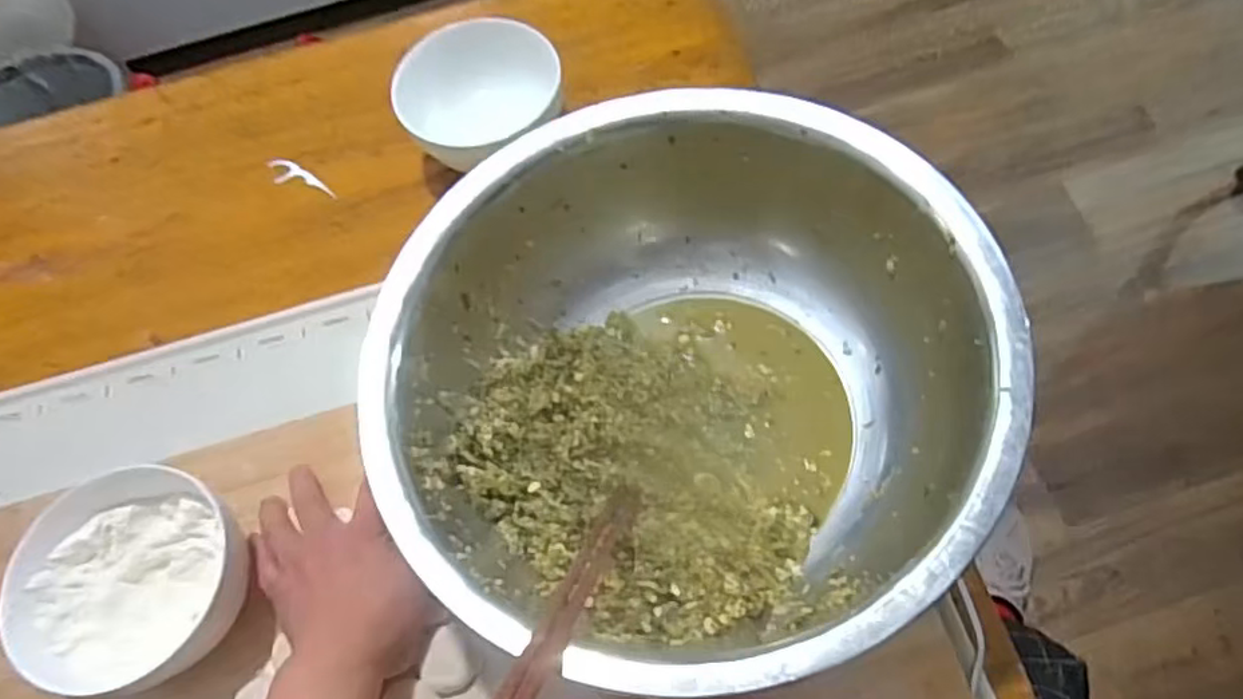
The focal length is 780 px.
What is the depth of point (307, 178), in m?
0.643
